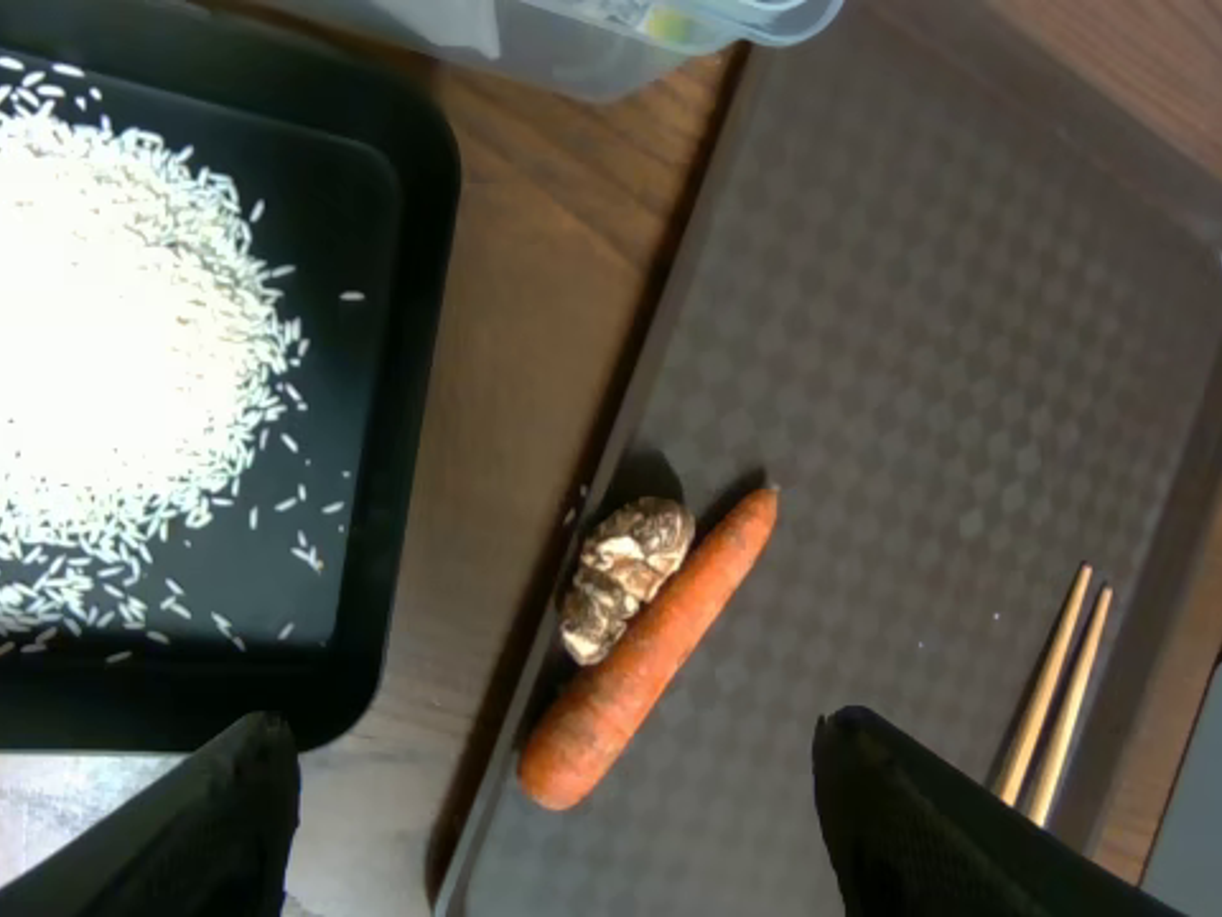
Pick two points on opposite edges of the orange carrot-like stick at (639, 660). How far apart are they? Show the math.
Actual span: about 13.4 cm
Opposite edges: (532, 799), (773, 489)
Span in the image = sqrt((773 - 532)^2 + (799 - 489)^2) = 393 px
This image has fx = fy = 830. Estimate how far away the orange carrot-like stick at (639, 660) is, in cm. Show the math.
Distance = focal length * actual span / span in the image = 830 * 13.4 / 393 = 28.3 cm
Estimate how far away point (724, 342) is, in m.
0.300
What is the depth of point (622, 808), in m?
0.307
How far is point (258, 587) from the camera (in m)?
0.256
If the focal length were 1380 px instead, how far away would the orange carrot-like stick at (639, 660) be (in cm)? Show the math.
Distance = focal length * actual span / span in the image = 1380 * 13.4 / 393 = 47.1 cm
